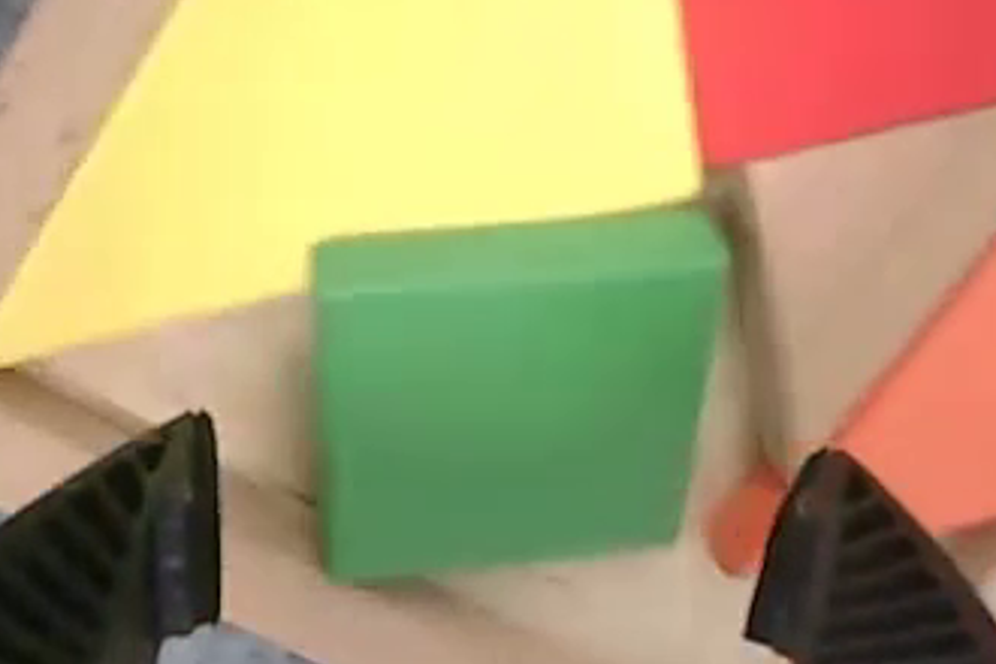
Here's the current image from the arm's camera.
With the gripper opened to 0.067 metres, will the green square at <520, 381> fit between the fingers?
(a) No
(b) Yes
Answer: (b) Yes
